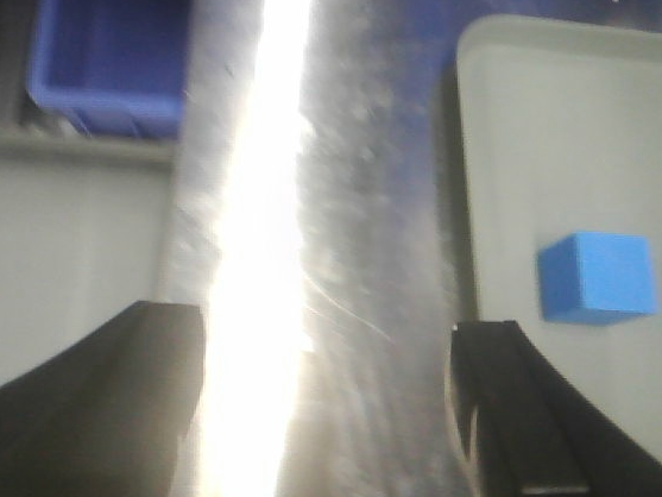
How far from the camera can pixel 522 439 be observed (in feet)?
0.267

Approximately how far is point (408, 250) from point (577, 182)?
0.103 metres

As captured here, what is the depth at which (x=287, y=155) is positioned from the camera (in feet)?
0.970

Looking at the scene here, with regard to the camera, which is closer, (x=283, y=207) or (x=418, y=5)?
(x=283, y=207)

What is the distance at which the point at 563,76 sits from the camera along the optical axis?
0.337 meters

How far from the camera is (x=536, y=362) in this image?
0.324 ft

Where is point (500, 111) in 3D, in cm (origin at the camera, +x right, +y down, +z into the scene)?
(9.4, -7.6, 32.2)

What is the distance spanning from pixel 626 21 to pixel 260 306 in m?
0.295

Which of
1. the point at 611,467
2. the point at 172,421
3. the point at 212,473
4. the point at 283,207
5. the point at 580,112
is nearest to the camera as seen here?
the point at 611,467

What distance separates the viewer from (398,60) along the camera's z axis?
32.7 centimetres

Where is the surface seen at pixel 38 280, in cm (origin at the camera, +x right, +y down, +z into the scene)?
(-48.6, 5.2, 98.7)

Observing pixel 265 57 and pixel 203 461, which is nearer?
pixel 203 461

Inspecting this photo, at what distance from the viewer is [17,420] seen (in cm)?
7.4

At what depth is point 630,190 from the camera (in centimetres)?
32.1

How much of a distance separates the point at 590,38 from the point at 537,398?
0.301 metres

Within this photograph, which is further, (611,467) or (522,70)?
(522,70)

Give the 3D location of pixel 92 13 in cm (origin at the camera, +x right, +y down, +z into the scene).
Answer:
(-36.9, -36.3, 89.4)

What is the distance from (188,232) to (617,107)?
25.0 centimetres

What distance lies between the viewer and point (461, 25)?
0.343m

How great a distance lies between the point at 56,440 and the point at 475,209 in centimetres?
25.4

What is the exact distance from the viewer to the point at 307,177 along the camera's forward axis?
29.4cm

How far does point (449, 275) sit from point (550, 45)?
15.0 cm

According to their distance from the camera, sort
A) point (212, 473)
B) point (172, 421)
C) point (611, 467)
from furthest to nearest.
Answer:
point (212, 473)
point (172, 421)
point (611, 467)
